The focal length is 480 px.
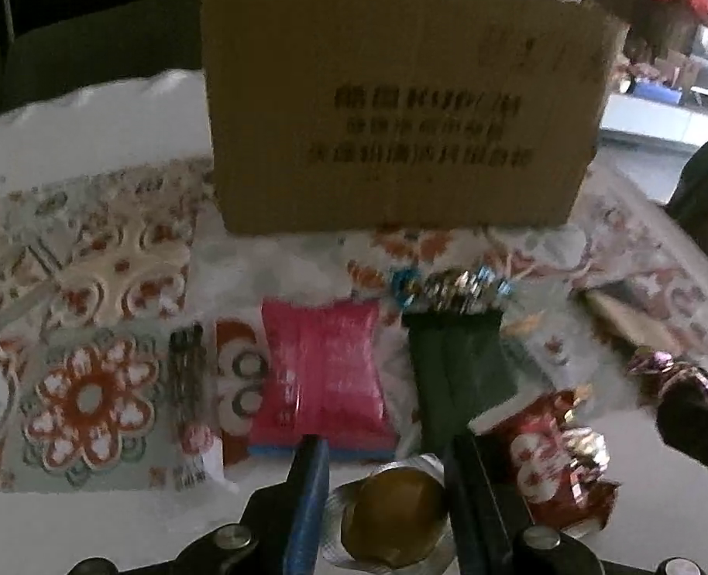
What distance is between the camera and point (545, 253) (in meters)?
0.29

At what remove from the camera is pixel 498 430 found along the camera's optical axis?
174mm

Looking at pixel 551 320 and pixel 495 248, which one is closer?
pixel 551 320

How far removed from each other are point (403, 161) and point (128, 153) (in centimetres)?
27.4

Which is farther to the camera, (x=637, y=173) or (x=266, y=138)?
(x=637, y=173)

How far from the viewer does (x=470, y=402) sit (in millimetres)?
191

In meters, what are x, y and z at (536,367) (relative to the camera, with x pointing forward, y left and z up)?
(0.212, -0.086, -0.037)

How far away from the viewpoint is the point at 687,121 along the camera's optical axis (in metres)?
1.99

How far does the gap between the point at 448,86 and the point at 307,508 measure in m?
0.22

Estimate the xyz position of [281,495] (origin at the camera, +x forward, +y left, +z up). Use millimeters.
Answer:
(88, 15, -41)

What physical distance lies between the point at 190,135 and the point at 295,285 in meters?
0.24

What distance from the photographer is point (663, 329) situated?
0.734ft

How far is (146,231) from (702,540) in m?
0.36

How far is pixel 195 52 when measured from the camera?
2.009 feet

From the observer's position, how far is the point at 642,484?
0.558 ft

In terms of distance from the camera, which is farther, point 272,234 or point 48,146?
point 48,146

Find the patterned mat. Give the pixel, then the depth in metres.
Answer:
(3, 345), 0.222 metres

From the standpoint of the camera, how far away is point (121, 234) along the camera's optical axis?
0.977 feet
